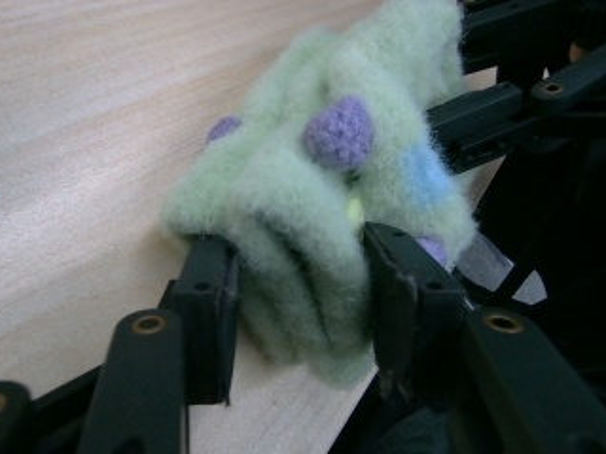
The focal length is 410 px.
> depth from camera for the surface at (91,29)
The z-distance from the camera to the surface at (91,29) is 11.1 cm.
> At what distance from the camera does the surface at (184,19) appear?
The surface at (184,19) sits 13.4 cm from the camera.
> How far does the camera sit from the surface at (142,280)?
The camera sees the surface at (142,280) at a depth of 9.6 cm.
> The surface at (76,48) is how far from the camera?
The photo places the surface at (76,48) at a depth of 10.6 cm.
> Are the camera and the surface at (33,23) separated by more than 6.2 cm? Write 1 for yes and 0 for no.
1
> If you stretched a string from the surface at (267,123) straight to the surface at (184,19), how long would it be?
The real-world distance between the surface at (267,123) and the surface at (184,19) is approximately 5.6 cm.
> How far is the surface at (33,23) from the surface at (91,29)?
distance from the surface at (33,23) to the surface at (91,29) is roughly 1.5 cm
